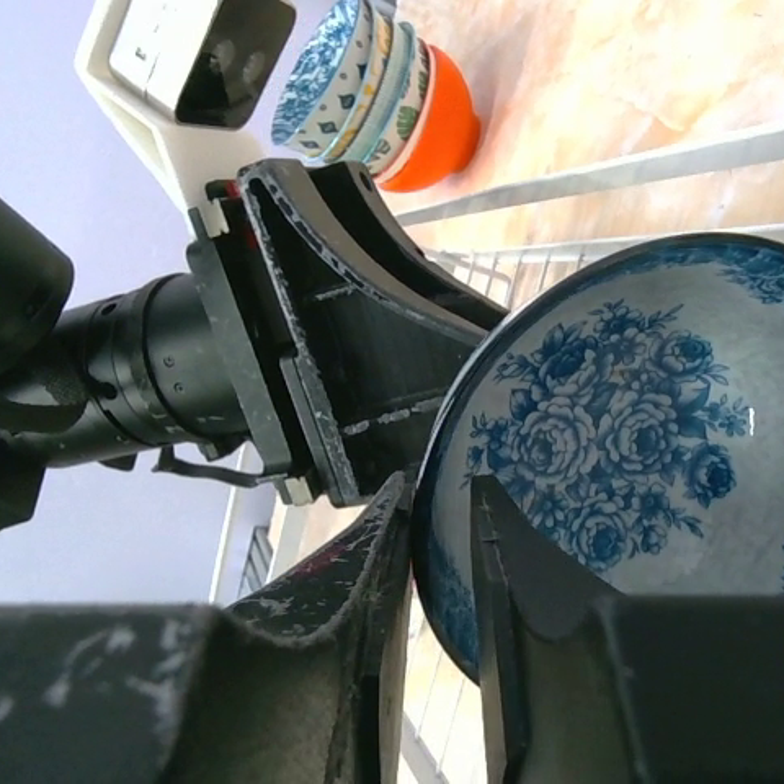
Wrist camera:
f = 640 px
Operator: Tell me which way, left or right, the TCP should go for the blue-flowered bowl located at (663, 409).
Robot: right
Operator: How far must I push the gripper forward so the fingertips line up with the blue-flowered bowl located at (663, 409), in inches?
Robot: 0.9 inches
